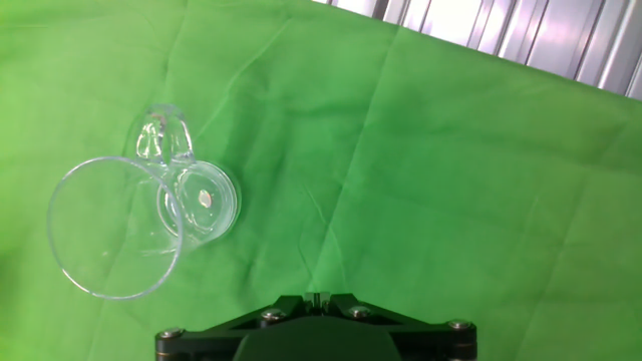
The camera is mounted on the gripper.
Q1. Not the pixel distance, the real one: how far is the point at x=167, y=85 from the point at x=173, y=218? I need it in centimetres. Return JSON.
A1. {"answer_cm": 11.9}

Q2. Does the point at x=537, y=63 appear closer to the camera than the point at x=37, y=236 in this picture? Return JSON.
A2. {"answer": true}

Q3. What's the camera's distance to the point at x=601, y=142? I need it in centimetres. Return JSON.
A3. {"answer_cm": 35.5}

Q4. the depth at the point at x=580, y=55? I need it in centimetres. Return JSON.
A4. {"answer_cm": 35.4}

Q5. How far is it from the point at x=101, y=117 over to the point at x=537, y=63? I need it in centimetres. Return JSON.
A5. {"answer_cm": 37.8}

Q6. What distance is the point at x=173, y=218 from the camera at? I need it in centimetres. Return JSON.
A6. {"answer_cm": 41.2}

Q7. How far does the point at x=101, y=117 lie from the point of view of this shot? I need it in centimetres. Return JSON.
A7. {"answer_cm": 41.7}

